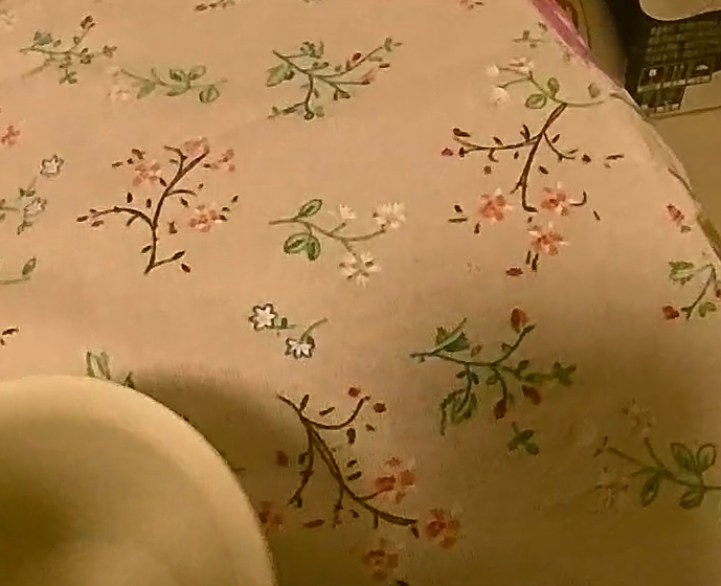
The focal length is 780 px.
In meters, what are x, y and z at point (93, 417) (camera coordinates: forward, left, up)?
(0.139, 0.050, -0.023)

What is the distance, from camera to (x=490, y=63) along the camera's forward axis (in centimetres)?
27.0

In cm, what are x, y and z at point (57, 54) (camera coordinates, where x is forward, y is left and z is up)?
(30.2, 12.2, 10.6)

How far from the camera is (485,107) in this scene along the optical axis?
0.26 m

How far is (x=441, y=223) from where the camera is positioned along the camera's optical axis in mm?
238

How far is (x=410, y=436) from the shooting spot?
203 mm

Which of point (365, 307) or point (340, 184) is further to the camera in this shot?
point (340, 184)

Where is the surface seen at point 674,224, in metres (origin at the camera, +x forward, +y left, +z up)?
(0.230, -0.099, 0.025)

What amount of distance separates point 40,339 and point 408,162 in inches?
5.11

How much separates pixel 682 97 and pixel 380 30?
0.46 m

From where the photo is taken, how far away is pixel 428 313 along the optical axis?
0.731 ft

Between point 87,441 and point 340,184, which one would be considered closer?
point 87,441

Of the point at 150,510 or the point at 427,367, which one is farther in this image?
the point at 427,367

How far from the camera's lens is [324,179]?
0.25m

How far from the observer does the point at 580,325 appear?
216 mm

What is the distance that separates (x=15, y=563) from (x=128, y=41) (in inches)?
8.80

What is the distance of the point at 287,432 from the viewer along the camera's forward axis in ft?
0.68

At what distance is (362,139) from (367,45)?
49 millimetres

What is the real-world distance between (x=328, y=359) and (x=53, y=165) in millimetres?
131

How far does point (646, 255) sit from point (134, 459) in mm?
163

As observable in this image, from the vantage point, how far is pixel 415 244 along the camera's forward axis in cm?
23.5

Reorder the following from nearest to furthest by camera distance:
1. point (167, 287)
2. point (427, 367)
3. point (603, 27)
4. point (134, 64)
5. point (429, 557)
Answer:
point (429, 557)
point (427, 367)
point (167, 287)
point (134, 64)
point (603, 27)

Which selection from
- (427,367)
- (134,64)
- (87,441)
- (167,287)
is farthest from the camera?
(134,64)
